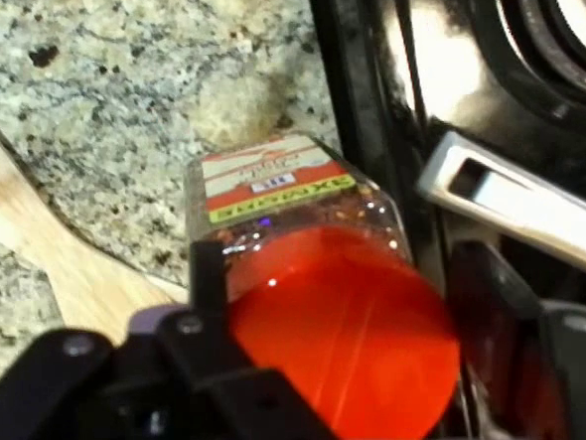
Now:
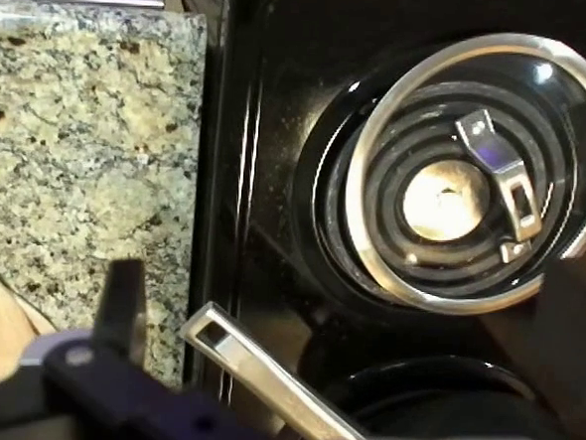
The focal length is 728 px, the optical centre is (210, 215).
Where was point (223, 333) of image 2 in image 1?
[483, 173]
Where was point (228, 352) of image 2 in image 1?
[494, 201]
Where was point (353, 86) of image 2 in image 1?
out of view
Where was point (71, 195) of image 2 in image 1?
[171, 125]
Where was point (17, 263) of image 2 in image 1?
[134, 235]
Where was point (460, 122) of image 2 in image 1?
out of view
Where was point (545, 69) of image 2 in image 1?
out of view
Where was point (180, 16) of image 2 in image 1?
out of view
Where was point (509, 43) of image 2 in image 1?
out of view
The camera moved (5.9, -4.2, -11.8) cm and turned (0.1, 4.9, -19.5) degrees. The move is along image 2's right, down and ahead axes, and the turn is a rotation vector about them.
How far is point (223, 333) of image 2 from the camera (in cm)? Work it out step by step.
Match in image 1: (483, 173)
Lens distortion: small
With the camera's turn undone = (483, 173) rotated by (-0.1, -4.9, 19.5) degrees = (413, 256)
Parallax in x = 413 - 223 = 190 px
Pixels from centre = 413 - 210 = 203 px
Depth = (focal length * move right - pixels from centre * move ahead) / parallax = (728 * 5.9 - 203 * (-11.8)) / 190 = (4295.2 - (-2395.4)) / 190 = 6690.6 / 190 = 35.2 cm
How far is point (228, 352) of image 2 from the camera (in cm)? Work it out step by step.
Match in image 1: (494, 201)
Lens distortion: small
With the camera's turn undone = (494, 201) rotated by (-0.1, -4.9, 19.5) degrees = (414, 285)
Parallax in x = 414 - 228 = 186 px
Pixels from centre = 414 - 210 = 204 px
Depth = (focal length * move right - pixels from centre * move ahead) / parallax = (728 * 5.9 - 204 * (-11.8)) / 186 = (4295.2 - (-2407.2)) / 186 = 6702.4 / 186 = 36.0 cm
